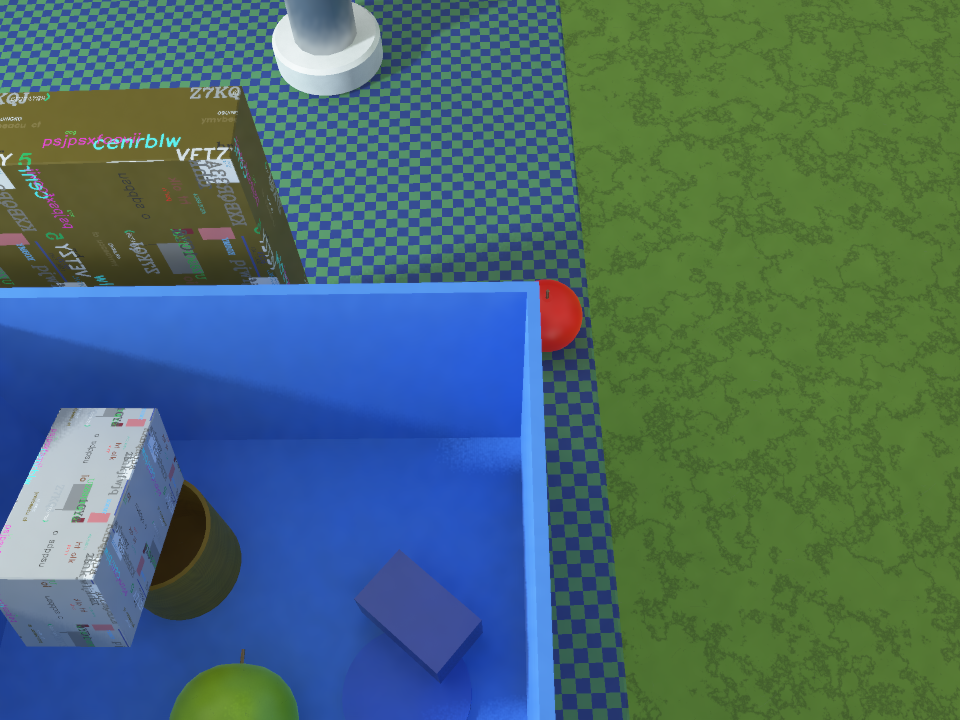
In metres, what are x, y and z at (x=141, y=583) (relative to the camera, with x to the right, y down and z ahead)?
(-0.209, 0.138, 0.560)

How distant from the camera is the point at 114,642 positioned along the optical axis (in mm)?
540

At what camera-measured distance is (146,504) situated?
1.862ft

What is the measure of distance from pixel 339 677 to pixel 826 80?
5.318ft

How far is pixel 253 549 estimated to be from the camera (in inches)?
27.43

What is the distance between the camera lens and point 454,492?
0.715 m

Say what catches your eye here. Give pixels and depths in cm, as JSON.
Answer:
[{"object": "block", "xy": [419, 615], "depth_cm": 62.6}]

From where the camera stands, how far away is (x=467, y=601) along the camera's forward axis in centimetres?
67.4

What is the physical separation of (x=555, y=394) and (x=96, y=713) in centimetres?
41.7

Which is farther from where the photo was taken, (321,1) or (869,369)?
(869,369)

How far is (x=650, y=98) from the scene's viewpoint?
5.935ft

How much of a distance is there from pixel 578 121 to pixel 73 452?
4.611 feet

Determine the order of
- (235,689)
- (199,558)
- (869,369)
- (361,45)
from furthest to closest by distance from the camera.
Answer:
(869,369) → (361,45) → (199,558) → (235,689)

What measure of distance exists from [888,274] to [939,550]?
0.497 m

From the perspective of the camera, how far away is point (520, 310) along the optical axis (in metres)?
0.565

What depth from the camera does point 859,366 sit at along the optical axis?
4.960 feet

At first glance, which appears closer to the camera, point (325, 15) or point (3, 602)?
point (3, 602)

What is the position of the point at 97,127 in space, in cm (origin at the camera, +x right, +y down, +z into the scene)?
(-21.2, -12.9, 50.3)
